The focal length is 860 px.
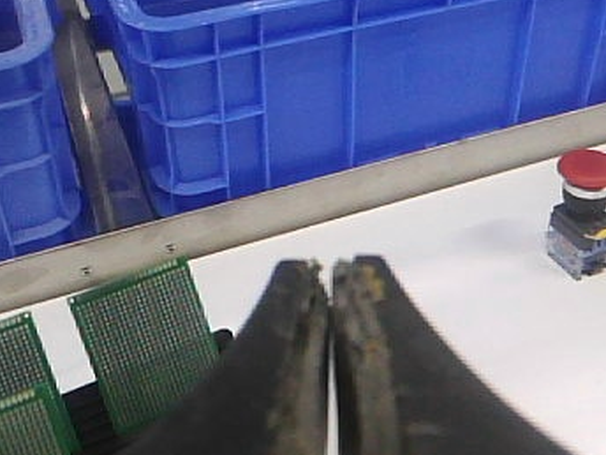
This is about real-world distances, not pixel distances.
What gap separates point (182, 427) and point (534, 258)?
0.53 metres

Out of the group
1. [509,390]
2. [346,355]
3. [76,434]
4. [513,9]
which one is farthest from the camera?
[513,9]

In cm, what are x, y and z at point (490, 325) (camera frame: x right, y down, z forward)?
(11.5, 5.9, 53.7)

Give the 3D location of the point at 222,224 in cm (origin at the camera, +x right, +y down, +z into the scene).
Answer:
(-5.6, -0.2, 60.6)

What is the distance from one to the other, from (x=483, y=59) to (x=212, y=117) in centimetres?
20.1

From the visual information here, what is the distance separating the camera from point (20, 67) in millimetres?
484

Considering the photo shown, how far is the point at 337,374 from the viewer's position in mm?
115

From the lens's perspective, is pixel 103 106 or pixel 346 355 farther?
pixel 103 106

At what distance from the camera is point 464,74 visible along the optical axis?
61.2 centimetres

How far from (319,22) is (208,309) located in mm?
197

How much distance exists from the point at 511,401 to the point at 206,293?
206mm

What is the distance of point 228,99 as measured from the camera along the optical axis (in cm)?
55.4

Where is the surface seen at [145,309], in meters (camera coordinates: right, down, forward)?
(-0.078, 0.040, 0.441)

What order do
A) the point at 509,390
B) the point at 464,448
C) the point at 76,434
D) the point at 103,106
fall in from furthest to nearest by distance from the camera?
the point at 103,106 → the point at 509,390 → the point at 76,434 → the point at 464,448

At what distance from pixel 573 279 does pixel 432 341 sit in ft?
1.62

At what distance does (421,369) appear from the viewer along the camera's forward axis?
9.0 centimetres

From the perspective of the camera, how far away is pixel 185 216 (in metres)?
0.59

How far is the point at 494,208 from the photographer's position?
632 millimetres

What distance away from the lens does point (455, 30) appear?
580 millimetres

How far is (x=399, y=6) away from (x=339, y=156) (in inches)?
4.86

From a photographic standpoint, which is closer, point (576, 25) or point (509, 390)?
point (509, 390)

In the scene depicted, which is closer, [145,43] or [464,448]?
[464,448]

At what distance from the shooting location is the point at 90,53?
2.436 feet
